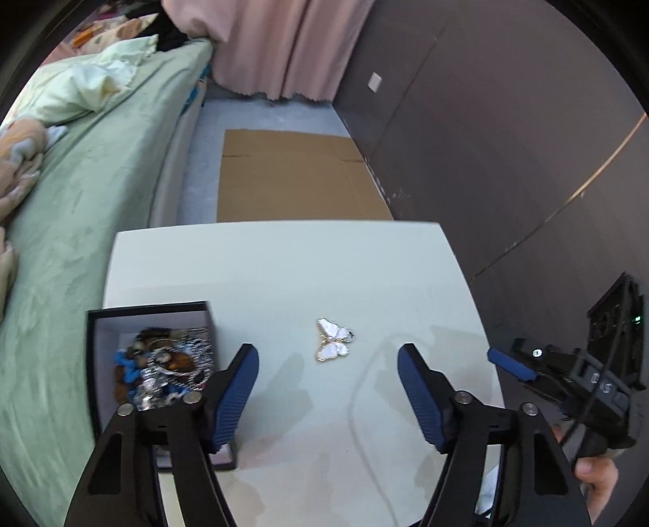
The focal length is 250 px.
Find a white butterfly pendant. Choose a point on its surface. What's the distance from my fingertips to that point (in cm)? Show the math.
Where the fingertips would meet: pixel (326, 346), depth ~ 13.1 cm
White butterfly pendant: pixel (334, 337), depth ~ 23.0 cm
Forward = object depth - fingertip depth = 23.0 - 13.1 = 9.9 cm
Right of the fingertips ~ 0.8 cm
Down from the fingertips ~ 1.7 cm
Distance = sqrt(forward**2 + right**2 + down**2) = sqrt(9.9**2 + 0.8**2 + 1.7**2) = 10.1 cm
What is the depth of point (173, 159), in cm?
50.9
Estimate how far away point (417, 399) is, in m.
0.085
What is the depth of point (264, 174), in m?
0.906
